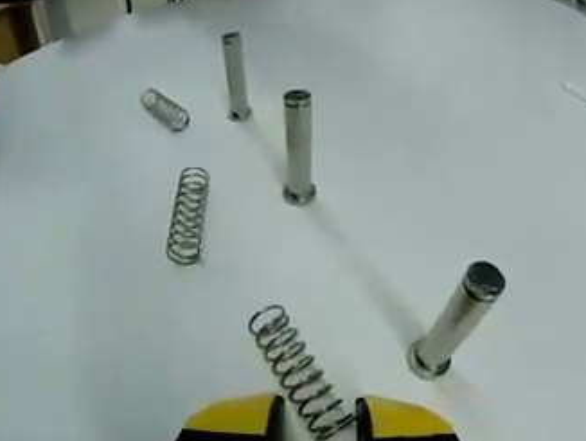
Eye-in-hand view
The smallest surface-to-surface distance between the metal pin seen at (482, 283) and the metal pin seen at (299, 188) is 3.5 in.
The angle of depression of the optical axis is 48°.
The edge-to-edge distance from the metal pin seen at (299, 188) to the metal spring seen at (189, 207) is 1.6 in.
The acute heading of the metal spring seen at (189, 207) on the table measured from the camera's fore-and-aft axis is 2°.
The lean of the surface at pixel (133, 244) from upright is 90°.
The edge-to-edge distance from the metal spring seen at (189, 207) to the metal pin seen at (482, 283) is 3.9 in.
